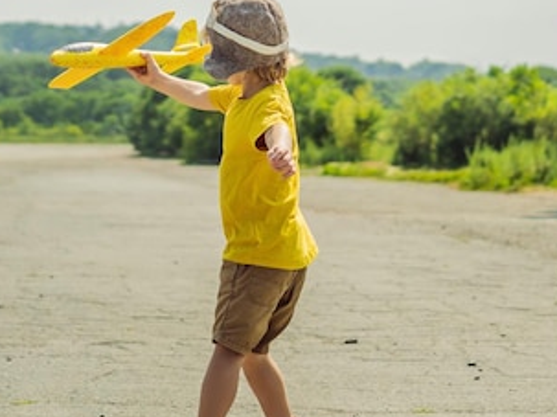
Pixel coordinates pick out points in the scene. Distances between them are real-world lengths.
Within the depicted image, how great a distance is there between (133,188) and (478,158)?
9.04 meters

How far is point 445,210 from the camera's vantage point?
947 inches

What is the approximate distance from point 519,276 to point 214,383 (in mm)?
7647

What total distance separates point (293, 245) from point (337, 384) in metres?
2.06

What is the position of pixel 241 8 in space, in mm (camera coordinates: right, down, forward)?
(-132, -717, 4921)

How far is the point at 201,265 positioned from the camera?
13.0m

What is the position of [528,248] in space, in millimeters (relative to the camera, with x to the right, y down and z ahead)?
(2734, 444, 15140)

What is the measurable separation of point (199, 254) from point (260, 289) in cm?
932

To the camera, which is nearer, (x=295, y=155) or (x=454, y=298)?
(x=295, y=155)

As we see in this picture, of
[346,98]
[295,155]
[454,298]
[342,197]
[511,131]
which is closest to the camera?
[295,155]

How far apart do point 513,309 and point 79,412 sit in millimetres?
4668

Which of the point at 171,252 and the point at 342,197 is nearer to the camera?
the point at 171,252

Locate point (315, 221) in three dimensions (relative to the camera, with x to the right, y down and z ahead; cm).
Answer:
(55, 19, 2051)

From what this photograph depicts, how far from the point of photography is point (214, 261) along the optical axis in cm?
1336

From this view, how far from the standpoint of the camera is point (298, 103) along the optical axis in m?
66.9

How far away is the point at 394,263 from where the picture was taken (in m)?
13.4

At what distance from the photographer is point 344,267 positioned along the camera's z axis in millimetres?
12986

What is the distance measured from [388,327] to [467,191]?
2421 centimetres

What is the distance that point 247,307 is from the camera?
489cm

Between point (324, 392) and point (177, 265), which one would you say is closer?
point (324, 392)

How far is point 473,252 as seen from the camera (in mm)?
14664

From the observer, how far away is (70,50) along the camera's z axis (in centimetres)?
521

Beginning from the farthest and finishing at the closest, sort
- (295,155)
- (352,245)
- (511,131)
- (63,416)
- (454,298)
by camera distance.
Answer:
(511,131)
(352,245)
(454,298)
(63,416)
(295,155)
